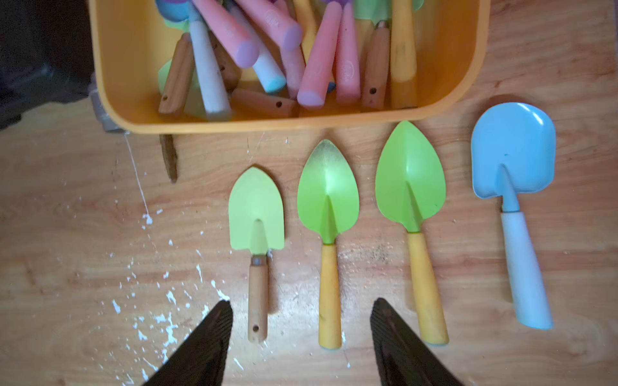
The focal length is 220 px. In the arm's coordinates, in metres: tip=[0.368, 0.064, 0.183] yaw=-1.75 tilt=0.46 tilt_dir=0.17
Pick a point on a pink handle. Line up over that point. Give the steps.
Pink handle: at (314, 85)
Spot straight below the gripper: (327, 230)
Gap right in the image ≈ -0.008 m
Gap up in the image ≈ 0.134 m
Image right, in the arm's axes = (cos(yaw), sin(yaw)) = (cos(-1.75), sin(-1.75)) = (-0.178, -0.984)
Image up, in the arm's axes = (-sin(yaw), cos(yaw)) = (0.984, -0.178)
Move = gap right * image right + gap up * image up = -0.008 * (-0.178, -0.984) + 0.134 * (0.984, -0.178) = (0.133, -0.016) m
New position = tip + move = (0.368, 0.064) + (0.133, -0.016) = (0.501, 0.048) m
Distance to move = sqrt(0.133^2 + (-0.016)^2) = 0.134 m
Already lined up (within 0.02 m)? 0.134 >= 0.02, so no
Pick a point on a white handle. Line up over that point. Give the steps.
White handle: at (533, 311)
Spot straight below the gripper: (327, 230)
Gap right in the image ≈ 0.197 m
Gap up in the image ≈ -0.061 m
Image right, in the arm's axes = (cos(yaw), sin(yaw)) = (cos(-1.75), sin(-1.75)) = (-0.178, -0.984)
Image up, in the arm's axes = (-sin(yaw), cos(yaw)) = (0.984, -0.178)
Move = gap right * image right + gap up * image up = 0.197 * (-0.178, -0.984) + (-0.061) * (0.984, -0.178) = (-0.095, -0.183) m
New position = tip + move = (0.368, 0.064) + (-0.095, -0.183) = (0.273, -0.119) m
Distance to move = sqrt((-0.095)^2 + (-0.183)^2) = 0.206 m
Already lined up (within 0.02 m)? 0.206 >= 0.02, so no
